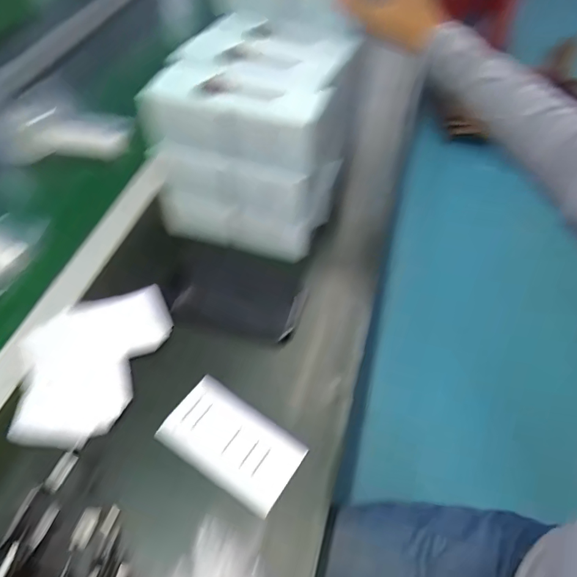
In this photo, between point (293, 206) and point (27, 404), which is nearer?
point (27, 404)

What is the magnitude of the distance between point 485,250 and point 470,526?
1.052 feet

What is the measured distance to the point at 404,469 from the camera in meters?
0.731

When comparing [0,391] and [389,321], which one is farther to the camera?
[389,321]

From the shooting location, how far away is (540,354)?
0.637m

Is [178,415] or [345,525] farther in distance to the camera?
[345,525]

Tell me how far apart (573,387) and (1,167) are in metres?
0.916

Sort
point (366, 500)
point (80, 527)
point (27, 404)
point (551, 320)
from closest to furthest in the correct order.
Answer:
point (80, 527) → point (27, 404) → point (551, 320) → point (366, 500)

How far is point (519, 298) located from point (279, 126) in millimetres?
417

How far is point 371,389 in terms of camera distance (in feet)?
2.393

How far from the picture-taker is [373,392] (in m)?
0.730

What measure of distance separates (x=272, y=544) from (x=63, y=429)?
216mm

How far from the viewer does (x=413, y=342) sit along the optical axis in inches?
26.93

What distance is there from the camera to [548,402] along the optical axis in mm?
660

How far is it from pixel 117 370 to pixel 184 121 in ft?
0.793

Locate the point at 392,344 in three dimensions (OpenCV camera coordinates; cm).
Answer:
(16.2, 8.8, 69.2)

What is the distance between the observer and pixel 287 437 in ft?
1.276

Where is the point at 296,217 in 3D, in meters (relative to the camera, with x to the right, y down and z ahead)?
(0.009, -0.077, 0.483)

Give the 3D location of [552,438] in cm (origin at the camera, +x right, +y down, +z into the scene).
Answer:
(40.3, 22.9, 67.2)

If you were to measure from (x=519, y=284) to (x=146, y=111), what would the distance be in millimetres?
501

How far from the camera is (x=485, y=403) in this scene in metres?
0.688

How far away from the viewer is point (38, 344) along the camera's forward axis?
1.397 feet

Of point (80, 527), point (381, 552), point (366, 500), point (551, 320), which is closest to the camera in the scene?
point (80, 527)
